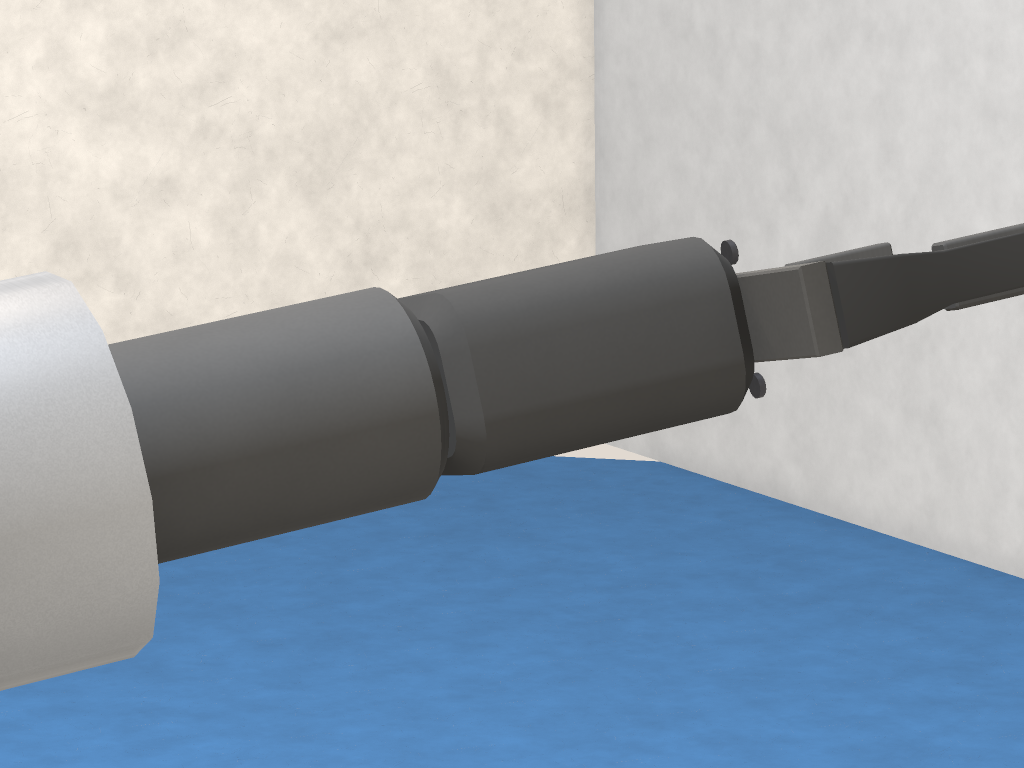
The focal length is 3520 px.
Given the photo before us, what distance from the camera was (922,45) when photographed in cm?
445.0

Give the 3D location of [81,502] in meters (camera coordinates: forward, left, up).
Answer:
(0.613, 0.075, -0.021)

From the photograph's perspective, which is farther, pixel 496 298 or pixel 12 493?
pixel 496 298

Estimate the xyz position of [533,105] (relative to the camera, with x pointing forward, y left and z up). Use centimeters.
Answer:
(509.4, -3.1, 40.3)

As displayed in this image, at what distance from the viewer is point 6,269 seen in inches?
185.69

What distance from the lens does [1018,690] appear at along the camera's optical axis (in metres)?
3.888

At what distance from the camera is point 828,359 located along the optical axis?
15.423ft

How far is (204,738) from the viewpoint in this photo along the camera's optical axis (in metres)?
3.740

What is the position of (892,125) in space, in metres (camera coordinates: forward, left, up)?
(4.523, -0.489, 0.332)

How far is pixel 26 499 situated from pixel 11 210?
4.146m

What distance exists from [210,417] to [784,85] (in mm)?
4125

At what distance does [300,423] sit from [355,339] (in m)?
0.020

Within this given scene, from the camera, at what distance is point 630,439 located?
16.922 ft

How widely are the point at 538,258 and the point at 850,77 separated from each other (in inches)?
28.12

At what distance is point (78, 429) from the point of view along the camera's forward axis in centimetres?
61.4

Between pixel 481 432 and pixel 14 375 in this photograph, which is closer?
pixel 14 375

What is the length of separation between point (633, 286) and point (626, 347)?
1.2cm

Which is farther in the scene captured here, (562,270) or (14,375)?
(562,270)

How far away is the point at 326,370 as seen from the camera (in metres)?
0.649

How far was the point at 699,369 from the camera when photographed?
67.2cm

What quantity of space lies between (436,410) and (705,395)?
2.15 inches
